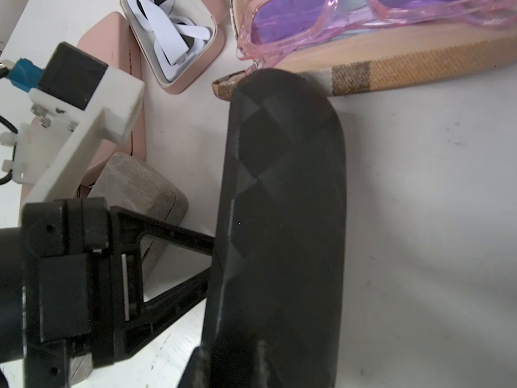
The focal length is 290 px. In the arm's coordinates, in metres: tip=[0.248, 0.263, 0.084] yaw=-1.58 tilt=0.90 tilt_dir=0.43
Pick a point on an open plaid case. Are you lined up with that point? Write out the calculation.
Open plaid case: at (436, 61)
Where the gripper would land if lowered vertically: (223, 363)
Offset right in the image ≈ 0.084 m
Offset up in the image ≈ 0.115 m
Image right, in the arm's axes = (cos(yaw), sin(yaw)) = (cos(-1.58), sin(-1.58)) = (-0.009, -1.000)
Image up, in the arm's axes = (-sin(yaw), cos(yaw)) = (1.000, -0.009)
Move = offset right × image right + offset up × image up = 0.084 × (-0.009, -1.000) + 0.115 × (1.000, -0.009) = (0.114, -0.085) m
Target = tip + move = (0.248, 0.263) + (0.114, -0.085) = (0.362, 0.178) m
Length of the move = √(0.114² + (-0.085)²) = 0.142 m
Lined up (within 0.02 m)? 0.142 ≥ 0.02, so no
